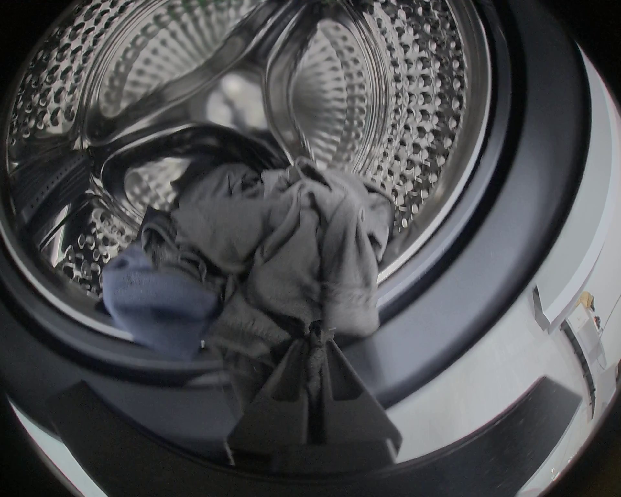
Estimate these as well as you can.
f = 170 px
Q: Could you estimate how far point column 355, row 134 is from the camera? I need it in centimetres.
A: 29.9 centimetres.
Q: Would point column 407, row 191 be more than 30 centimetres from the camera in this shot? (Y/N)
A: N.
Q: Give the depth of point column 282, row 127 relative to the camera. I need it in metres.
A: 0.208 metres or so.
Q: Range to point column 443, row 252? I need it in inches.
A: Looks like 3.8 inches.
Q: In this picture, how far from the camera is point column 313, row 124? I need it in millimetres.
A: Close to 248 millimetres.
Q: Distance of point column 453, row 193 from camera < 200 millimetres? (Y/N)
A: Y.
